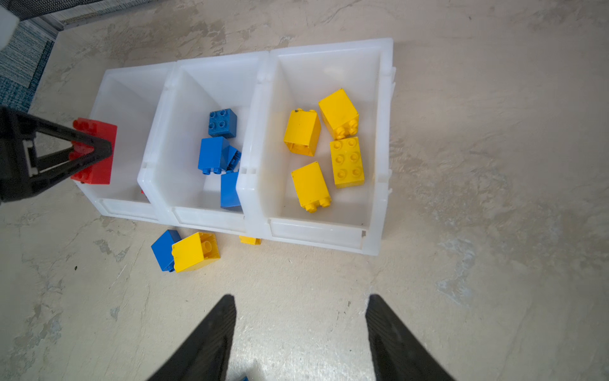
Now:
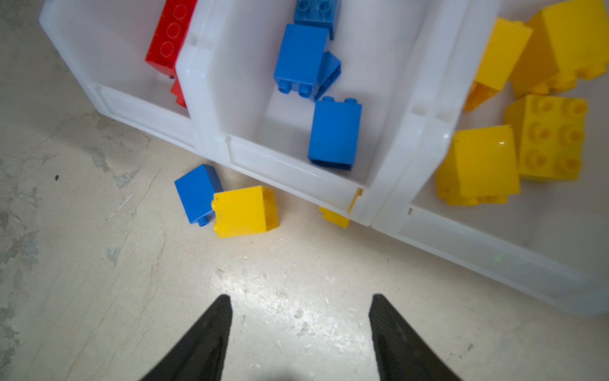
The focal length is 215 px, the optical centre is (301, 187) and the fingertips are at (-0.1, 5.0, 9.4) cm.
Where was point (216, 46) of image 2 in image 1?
[155, 165]
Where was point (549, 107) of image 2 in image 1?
[340, 145]
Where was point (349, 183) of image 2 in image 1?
[238, 215]
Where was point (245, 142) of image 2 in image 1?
[182, 208]
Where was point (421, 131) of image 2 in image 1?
[245, 180]
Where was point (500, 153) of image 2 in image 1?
[314, 177]
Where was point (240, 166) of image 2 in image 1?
[185, 223]
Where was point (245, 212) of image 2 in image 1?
[191, 251]
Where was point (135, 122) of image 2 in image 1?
[124, 215]
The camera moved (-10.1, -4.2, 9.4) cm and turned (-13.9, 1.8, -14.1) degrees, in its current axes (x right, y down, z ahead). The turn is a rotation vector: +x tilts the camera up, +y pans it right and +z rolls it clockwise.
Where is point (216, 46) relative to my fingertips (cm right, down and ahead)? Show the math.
Same point in image 1: (155, 165)
Lens distortion: small
Without the rotation = (155, 165) rotated by (13.9, -1.8, 14.1) degrees = (150, 68)
Disparity in x = 150 - 216 = -66 px
Pixels from centre = 150 - 301 = -151 px
Depth = (focal length * move right - pixels from centre * move ahead) / disparity = (215 * (-10.1) - (-151) * 9.4) / (-66) = (-2171.5 - (-1419.4)) / (-66) = -752.1 / (-66) = 11.4 cm
Right of the camera: about -4.5 cm
Down from the camera: about -7.0 cm
Offset = (right, down, depth) - fingertips = (-4.5, -7.0, 11.4) - (-0.1, 5.0, 9.4) = (-4.4, -12.0, 2.0) cm
Is that point where the fingertips would close? no
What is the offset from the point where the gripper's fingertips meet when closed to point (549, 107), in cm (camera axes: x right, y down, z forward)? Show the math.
Same point in image 1: (340, 145)
Lens distortion: small
Without the rotation = (340, 145) rotated by (13.9, -1.8, 14.1) degrees = (352, 99)
Disparity in x = 352 - 549 = -197 px
Pixels from centre = 352 - 301 = 51 px
Depth = (focal length * move right - pixels from centre * move ahead) / disparity = (215 * (-10.1) - 51 * 9.4) / (-197) = (-2171.5 - 479.4) / (-197) = -2650.9 / (-197) = 13.5 cm
Right of the camera: about 15.7 cm
Down from the camera: about -4.7 cm
Offset = (right, down, depth) - fingertips = (15.7, -4.7, 13.5) - (-0.1, 5.0, 9.4) = (15.8, -9.7, 4.1) cm
Is that point where the fingertips would close? no
